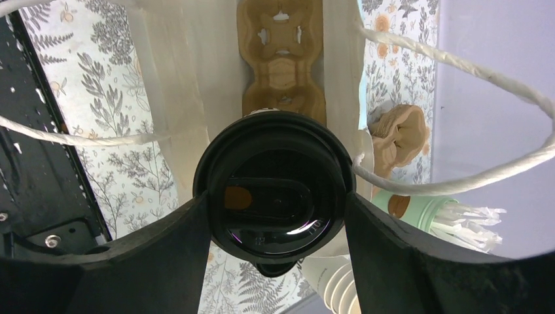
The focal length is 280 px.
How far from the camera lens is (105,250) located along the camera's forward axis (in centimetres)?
7.4

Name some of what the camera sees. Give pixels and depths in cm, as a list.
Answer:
- cup [288, 150]: 14.0 cm
- black lid [275, 190]: 14.3 cm

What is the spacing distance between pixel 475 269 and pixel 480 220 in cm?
54.0

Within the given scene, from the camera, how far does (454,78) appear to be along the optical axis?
64.3 centimetres

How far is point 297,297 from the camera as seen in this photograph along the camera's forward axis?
58.4cm

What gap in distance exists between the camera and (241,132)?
0.464 feet

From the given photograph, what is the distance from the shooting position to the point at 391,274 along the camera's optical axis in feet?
0.26

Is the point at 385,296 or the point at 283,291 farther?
the point at 283,291

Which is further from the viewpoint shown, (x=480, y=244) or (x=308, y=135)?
(x=480, y=244)

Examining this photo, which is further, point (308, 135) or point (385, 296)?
point (308, 135)

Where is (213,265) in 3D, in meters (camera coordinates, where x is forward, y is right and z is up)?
(0.458, -0.109, -0.172)

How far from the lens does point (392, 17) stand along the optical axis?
53.6 cm

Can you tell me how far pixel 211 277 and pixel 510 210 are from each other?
0.66m

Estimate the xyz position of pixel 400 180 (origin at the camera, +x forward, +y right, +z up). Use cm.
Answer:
(67.1, 28.5, -4.7)

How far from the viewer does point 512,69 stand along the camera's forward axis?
549 millimetres

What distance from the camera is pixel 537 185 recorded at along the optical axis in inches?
22.60

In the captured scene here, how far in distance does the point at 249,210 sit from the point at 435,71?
67.0cm

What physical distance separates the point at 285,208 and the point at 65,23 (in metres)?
0.32
